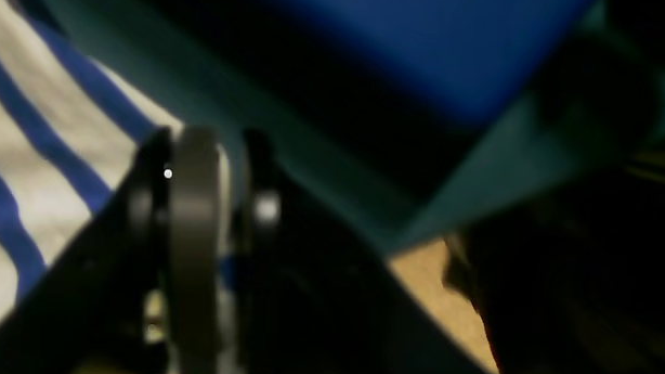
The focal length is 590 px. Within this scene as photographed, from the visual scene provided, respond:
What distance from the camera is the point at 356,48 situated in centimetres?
11.6

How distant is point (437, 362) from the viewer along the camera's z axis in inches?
2.65

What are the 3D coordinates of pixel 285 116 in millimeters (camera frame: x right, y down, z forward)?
(-13, -18, 154)

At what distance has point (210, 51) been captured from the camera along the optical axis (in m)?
0.15

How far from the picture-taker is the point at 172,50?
14.5 centimetres

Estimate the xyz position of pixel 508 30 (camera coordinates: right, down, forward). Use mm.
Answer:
(31, -29, 118)

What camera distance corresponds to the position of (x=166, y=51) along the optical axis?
145mm

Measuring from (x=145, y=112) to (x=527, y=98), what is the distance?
98 millimetres

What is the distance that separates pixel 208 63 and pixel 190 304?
0.08 meters

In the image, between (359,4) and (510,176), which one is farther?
(510,176)

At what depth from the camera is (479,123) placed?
0.400 feet

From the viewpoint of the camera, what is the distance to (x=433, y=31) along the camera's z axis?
0.12 metres

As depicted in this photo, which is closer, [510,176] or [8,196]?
[8,196]

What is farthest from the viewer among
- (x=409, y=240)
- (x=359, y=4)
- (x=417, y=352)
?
(x=409, y=240)

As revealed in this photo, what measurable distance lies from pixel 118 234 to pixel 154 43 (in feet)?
0.26

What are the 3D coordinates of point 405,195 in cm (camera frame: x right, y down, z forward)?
(1.8, 0.2, 16.5)

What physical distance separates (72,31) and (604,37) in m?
0.13

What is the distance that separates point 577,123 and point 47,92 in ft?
0.45

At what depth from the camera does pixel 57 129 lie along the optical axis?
0.456ft

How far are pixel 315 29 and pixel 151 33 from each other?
0.05m

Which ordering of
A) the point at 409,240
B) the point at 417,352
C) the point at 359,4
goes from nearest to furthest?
the point at 417,352, the point at 359,4, the point at 409,240

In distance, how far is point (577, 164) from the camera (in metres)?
0.17

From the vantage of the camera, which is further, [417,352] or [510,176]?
[510,176]
